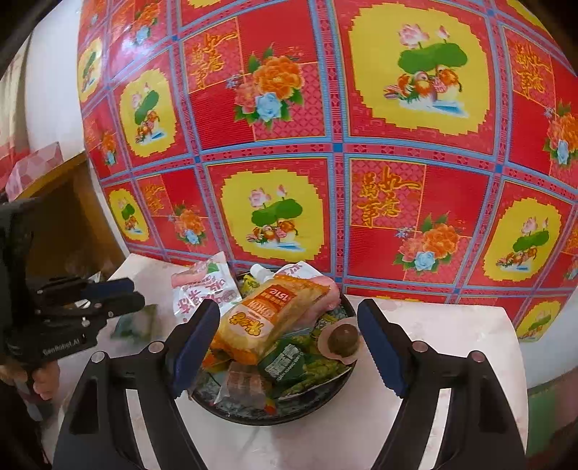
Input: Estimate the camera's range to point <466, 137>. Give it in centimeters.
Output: 11.7
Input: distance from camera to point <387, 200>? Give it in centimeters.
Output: 17.7
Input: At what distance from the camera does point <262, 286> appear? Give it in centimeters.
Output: 18.3
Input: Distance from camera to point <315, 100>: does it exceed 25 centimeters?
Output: No.
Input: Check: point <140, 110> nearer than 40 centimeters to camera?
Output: Yes.
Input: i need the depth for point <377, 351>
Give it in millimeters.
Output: 82
